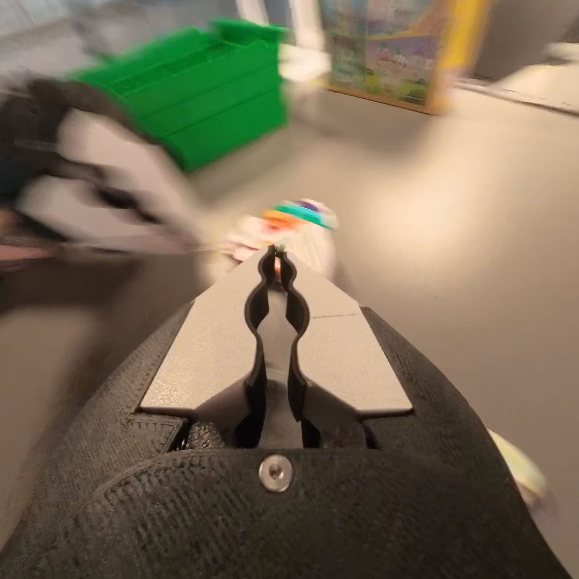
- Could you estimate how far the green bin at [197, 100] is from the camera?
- Roughly 11.7 inches.
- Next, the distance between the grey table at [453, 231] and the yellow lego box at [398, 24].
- About 10.1 inches.
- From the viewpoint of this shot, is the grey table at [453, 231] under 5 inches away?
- no
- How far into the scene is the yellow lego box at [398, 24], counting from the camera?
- I'd say 11.9 inches.
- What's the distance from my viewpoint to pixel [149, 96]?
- Looks like 10.6 inches.
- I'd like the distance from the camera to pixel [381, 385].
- Close to 2.8 inches.
